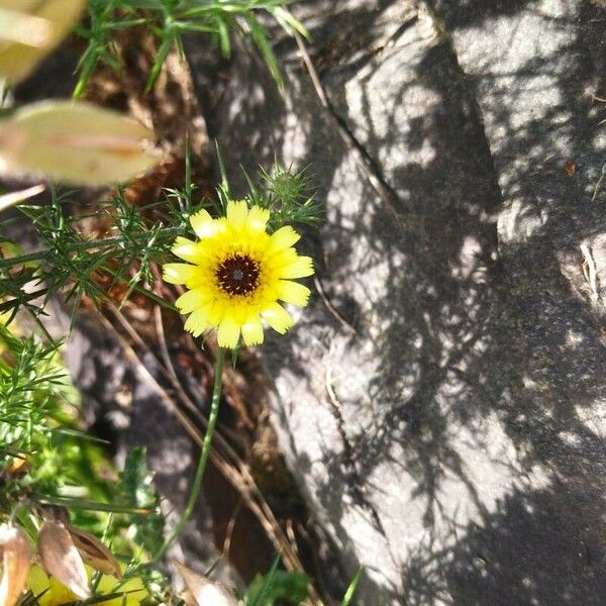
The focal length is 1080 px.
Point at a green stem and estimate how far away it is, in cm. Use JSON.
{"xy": [202, 457], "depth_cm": 23.2}
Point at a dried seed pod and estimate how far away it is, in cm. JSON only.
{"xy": [63, 558], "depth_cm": 19.9}
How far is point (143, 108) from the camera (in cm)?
31.6
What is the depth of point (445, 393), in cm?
27.4
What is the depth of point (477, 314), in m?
0.263
